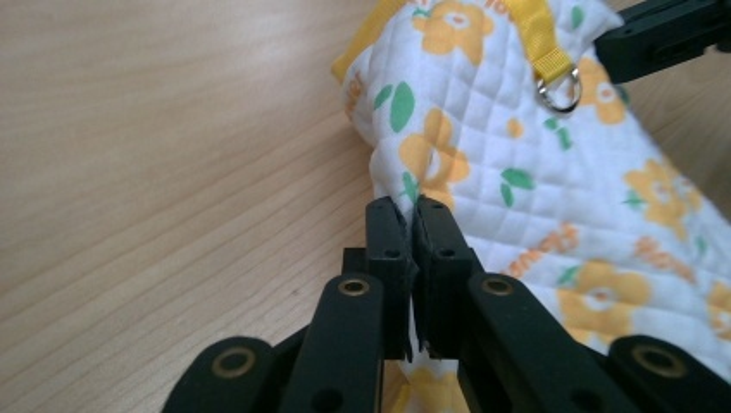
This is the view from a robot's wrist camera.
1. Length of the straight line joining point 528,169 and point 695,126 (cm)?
~24.1 cm
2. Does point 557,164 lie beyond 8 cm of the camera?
yes
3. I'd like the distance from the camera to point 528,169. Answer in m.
Estimated at 0.121 m.
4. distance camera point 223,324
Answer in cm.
Roughly 14.3 cm.
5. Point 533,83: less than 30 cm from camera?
yes
